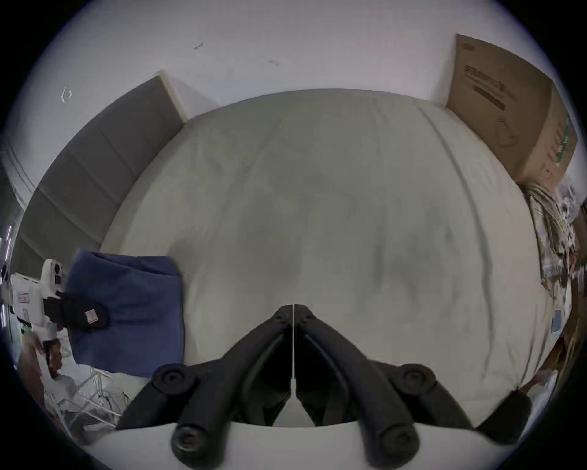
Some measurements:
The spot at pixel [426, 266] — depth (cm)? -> 19.4cm
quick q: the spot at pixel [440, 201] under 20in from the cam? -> yep
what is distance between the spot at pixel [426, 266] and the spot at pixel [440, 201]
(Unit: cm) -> 14.3cm
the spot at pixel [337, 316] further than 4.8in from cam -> yep
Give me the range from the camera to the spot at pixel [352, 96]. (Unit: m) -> 0.529m
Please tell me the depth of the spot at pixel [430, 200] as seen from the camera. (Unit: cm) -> 24.4cm
